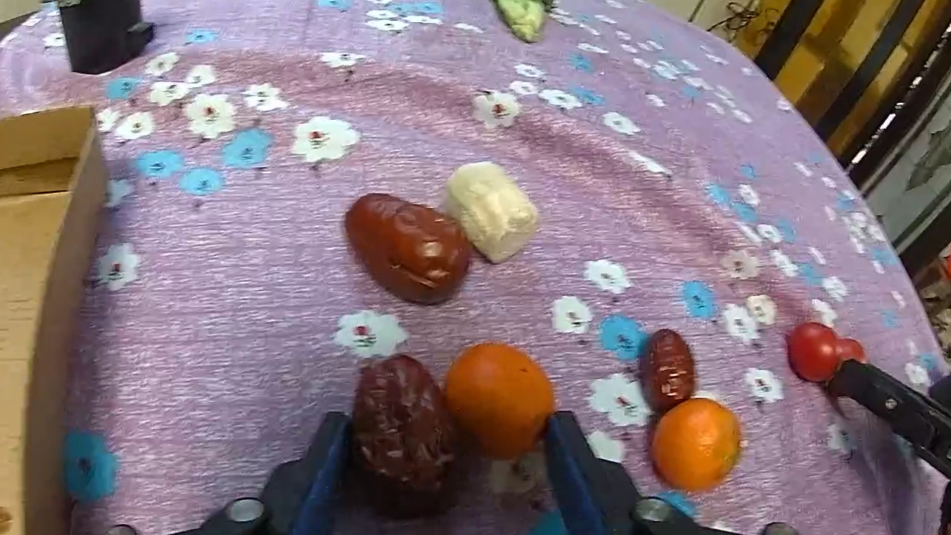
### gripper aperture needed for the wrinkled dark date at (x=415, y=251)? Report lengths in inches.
~1.2 inches

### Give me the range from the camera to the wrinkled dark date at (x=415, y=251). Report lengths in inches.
~5.5 inches

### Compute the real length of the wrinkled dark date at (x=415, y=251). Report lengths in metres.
~0.046 metres

